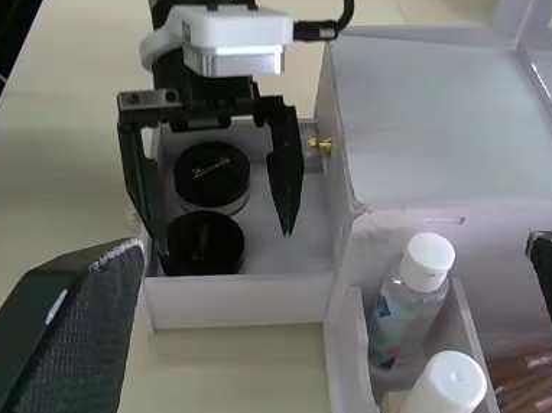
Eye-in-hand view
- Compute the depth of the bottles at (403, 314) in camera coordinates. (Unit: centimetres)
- 28.4 cm
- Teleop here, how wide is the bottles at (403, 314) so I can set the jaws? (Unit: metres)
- 0.031 m
